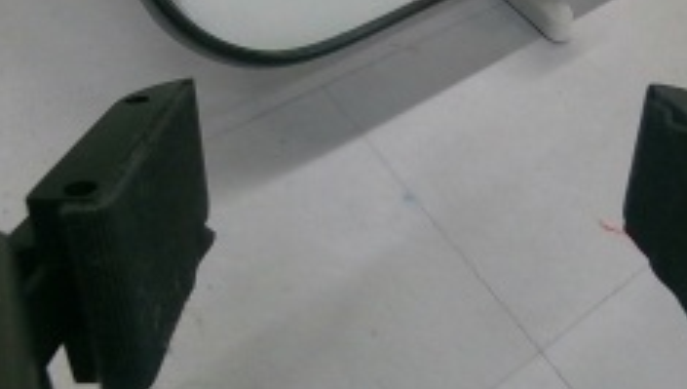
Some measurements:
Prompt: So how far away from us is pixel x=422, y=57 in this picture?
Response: About 19.1 cm

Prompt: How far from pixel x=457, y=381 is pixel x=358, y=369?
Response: About 2.2 cm

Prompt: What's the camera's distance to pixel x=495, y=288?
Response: About 15.3 cm

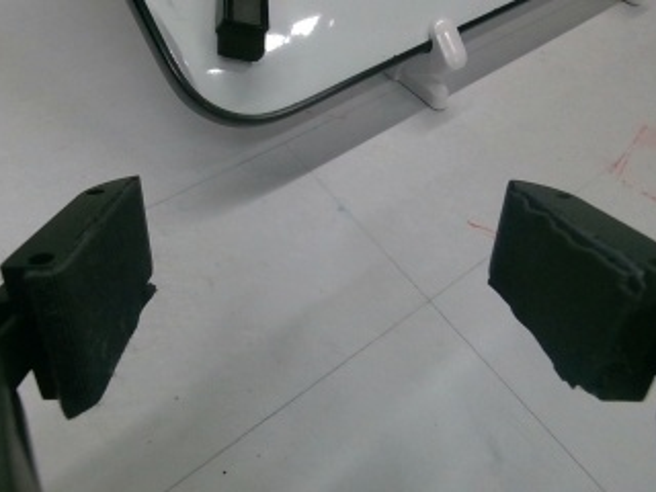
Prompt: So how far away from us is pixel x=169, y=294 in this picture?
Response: About 15.3 cm

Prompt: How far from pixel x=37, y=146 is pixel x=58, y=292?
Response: About 15.3 cm

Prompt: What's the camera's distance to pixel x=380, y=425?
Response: About 13.8 cm

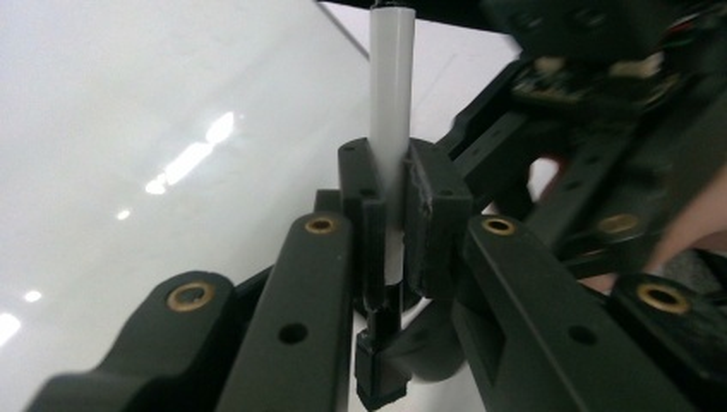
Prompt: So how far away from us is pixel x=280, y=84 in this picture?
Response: About 23.7 cm

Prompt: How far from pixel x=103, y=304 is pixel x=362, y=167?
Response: About 14.1 cm

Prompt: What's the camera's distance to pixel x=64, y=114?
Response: About 17.4 cm

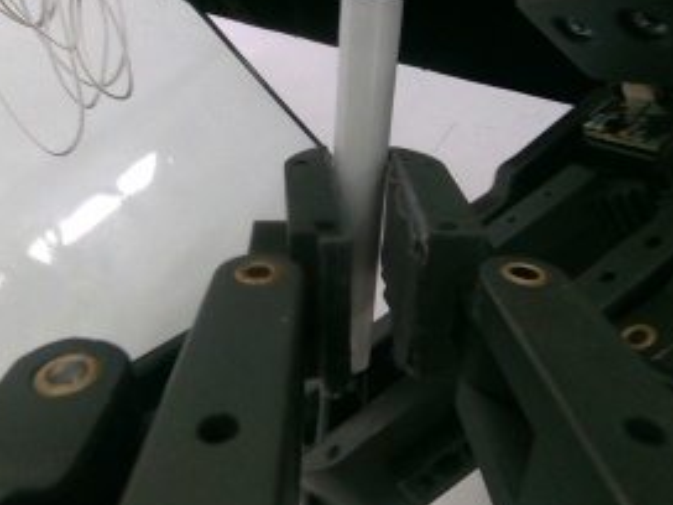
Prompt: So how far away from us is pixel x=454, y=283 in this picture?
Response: About 8.7 cm

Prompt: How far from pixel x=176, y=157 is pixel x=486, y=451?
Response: About 18.7 cm

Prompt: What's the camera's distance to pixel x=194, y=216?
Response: About 22.4 cm

